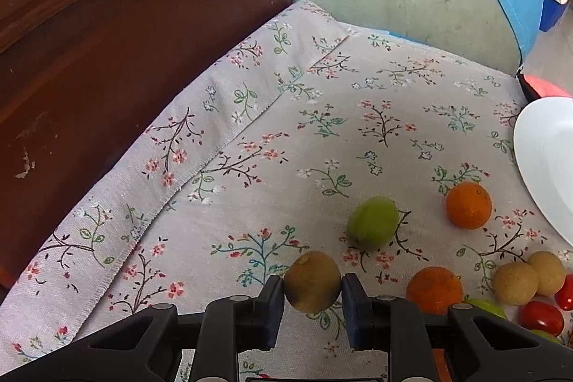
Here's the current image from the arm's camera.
After mirroring the image left-to-right, would the brownish round fruit @ (314, 277) sit to the left or right of the tan fruit @ (516, 280)? Return JSON. Answer: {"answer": "right"}
Of the statements the orange @ (468, 201) is nearer or the brownish round fruit @ (314, 277) is nearer, regarding closeness to the lens, which one holds? Return JSON. Answer: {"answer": "the brownish round fruit is nearer"}
Starting at the camera, which would the arm touch after the longer straight move, the brownish round fruit @ (314, 277) or the orange @ (468, 201)? Return JSON. Answer: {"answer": "the orange"}
Where should a robot be, left or right of the tan fruit @ (516, 280), to push it away from the side edge of the picture it's nearest? Return JSON. Answer: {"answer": "right"}
